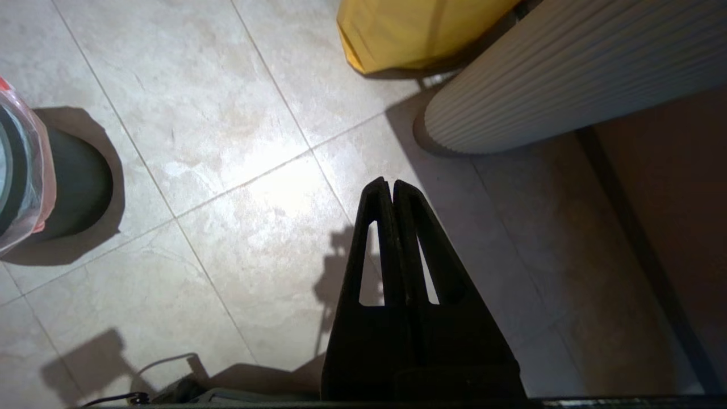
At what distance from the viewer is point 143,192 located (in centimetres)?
71.3

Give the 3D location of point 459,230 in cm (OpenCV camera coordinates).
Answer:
(21.0, 5.4, 80.8)

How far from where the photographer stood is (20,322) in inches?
26.77

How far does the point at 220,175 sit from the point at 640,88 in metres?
0.678

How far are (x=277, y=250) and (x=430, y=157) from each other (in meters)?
0.384

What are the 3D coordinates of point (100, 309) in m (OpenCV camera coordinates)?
(-0.510, 0.199, 0.700)

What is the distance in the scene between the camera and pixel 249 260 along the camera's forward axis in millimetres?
742

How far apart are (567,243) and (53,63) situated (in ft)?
3.712

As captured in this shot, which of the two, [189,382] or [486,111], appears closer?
[486,111]

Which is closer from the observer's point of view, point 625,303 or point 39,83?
point 39,83

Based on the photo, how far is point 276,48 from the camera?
2.417ft

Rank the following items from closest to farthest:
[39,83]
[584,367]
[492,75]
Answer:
1. [492,75]
2. [39,83]
3. [584,367]

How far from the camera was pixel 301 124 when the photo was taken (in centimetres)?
75.6

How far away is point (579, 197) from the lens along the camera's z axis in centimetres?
85.2

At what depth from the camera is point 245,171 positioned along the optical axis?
0.741 metres

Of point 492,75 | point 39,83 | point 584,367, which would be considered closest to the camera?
point 492,75

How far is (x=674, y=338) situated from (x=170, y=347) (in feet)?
3.774

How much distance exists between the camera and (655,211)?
0.769 meters

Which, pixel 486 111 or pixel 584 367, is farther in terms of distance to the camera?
pixel 584 367

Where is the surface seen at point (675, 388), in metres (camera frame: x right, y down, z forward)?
(0.752, 0.438, 0.869)

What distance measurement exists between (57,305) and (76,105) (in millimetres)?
383

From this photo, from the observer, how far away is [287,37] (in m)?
0.739

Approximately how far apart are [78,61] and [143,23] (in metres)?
0.141
